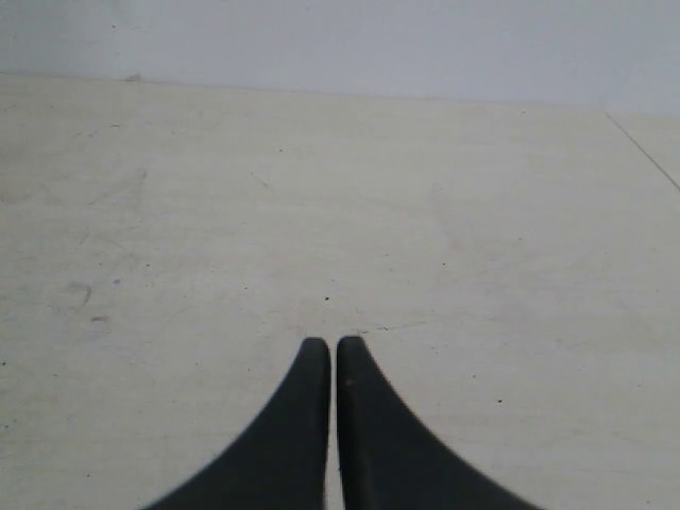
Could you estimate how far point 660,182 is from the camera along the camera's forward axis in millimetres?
539

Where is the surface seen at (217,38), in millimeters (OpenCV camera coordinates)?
(-142, -228, 618)

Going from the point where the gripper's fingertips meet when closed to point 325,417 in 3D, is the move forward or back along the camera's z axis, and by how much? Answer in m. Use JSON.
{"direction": "back", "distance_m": 0.037}

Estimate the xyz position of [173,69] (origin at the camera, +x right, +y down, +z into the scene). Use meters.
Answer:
(-0.200, -0.199, 0.641)

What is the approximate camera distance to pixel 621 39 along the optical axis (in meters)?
0.62

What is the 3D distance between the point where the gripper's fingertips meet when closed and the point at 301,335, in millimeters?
226

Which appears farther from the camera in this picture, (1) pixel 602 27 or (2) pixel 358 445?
(1) pixel 602 27

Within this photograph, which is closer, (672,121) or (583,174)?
(583,174)

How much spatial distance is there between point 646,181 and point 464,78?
23.6 centimetres

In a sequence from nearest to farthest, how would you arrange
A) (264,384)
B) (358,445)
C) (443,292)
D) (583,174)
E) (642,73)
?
(358,445) → (264,384) → (443,292) → (583,174) → (642,73)

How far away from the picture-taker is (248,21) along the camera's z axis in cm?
60.6

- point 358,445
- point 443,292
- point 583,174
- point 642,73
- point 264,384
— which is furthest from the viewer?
point 642,73

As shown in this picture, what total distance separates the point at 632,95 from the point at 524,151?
203 millimetres

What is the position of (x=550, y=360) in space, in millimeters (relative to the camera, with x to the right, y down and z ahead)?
(136, 82, 338)

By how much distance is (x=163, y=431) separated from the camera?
28.2cm

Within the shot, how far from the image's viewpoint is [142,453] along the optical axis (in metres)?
0.27

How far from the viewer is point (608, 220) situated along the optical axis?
475 millimetres

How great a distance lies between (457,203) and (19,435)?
1.209ft

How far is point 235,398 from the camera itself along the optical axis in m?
0.30

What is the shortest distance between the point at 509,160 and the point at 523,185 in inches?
1.92

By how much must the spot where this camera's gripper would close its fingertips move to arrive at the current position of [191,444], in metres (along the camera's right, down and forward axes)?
(-0.076, 0.079, 0.157)

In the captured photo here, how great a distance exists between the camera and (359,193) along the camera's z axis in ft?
1.58

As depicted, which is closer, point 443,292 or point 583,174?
point 443,292

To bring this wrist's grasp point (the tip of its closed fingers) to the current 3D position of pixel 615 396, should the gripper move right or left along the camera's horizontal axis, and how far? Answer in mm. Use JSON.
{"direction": "right", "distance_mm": 168}

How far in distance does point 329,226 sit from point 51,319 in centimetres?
21.2

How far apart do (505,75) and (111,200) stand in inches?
18.66

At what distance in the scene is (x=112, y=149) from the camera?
51.7 cm
